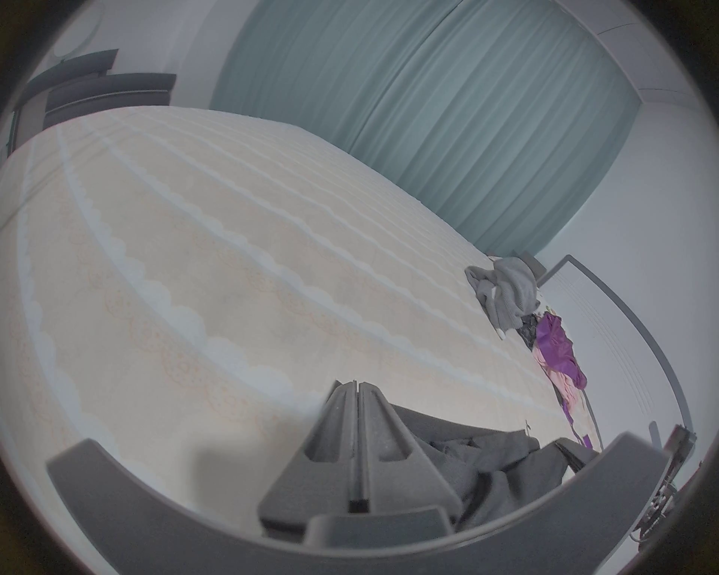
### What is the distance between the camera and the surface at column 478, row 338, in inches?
9.9 in or so.

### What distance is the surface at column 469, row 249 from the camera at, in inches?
Approximately 32.6 in.

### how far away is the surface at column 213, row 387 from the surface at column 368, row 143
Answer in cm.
Best guess: 155.1 cm.

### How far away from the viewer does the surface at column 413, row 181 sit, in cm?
126.1 cm, roughly.

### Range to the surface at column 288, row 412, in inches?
Estimated at 3.4 in.

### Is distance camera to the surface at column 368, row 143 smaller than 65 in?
Yes.

